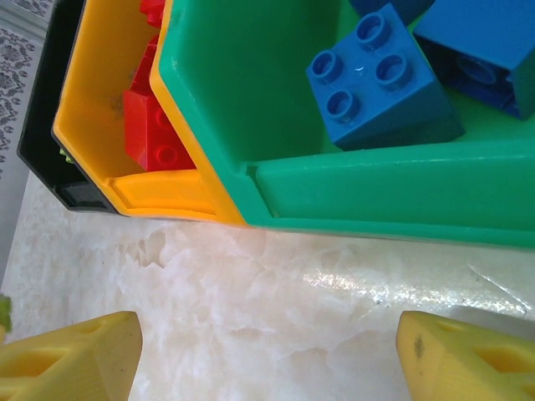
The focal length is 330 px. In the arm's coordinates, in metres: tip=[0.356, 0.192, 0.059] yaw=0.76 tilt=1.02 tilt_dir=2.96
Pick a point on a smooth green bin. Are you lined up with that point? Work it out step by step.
Smooth green bin: pixel (236, 56)
Spot straight below the gripper: (352, 323)
Offset right in the picture ≈ 0.000 m
Offset up in the picture ≈ 0.084 m
Picture right, in the arm's axes = (cos(yaw), sin(yaw)) = (cos(0.76), sin(0.76)) = (0.725, 0.689)
Picture up, in the arm's axes = (-sin(yaw), cos(yaw)) = (-0.689, 0.725)
Move = offset right × picture right + offset up × picture up = 0.000 × (0.725, 0.689) + 0.084 × (-0.689, 0.725) = (-0.058, 0.061) m
Goal = tip + move = (0.356, 0.192) + (-0.058, 0.061) = (0.298, 0.253) m
Length of the move = √((-0.058)² + 0.061²) = 0.084 m
Lined up (within 0.02 m)? 0.084 ≥ 0.02, so no
